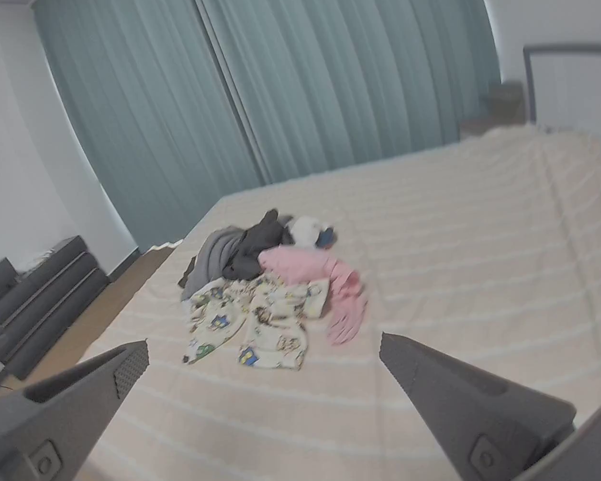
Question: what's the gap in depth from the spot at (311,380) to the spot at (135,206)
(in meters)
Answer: Around 1.51 m deeper.

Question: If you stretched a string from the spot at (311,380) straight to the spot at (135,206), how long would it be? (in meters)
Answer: approx 2.21 m

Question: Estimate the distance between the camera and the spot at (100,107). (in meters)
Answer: About 1.43 m from the camera.

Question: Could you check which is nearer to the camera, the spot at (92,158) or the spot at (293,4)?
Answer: Closer: the spot at (293,4)

